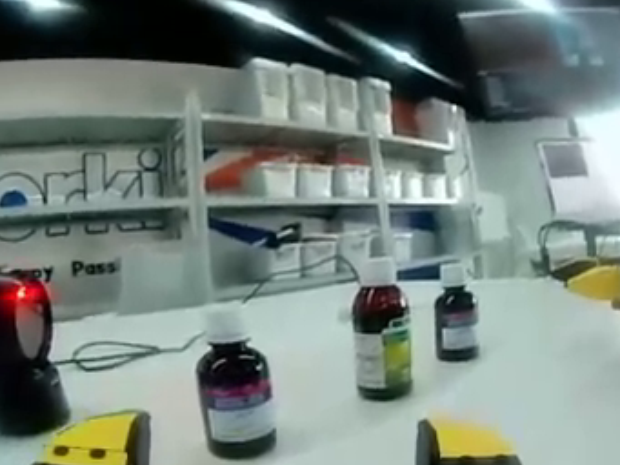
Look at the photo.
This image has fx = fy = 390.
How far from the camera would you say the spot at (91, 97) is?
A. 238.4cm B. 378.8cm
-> A
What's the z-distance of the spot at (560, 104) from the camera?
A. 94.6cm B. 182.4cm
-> A
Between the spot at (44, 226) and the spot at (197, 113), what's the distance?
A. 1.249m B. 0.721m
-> A
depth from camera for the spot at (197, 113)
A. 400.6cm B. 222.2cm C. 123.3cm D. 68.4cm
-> B
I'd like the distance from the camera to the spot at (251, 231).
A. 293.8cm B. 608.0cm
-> A
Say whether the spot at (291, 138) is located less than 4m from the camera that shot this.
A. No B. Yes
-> B
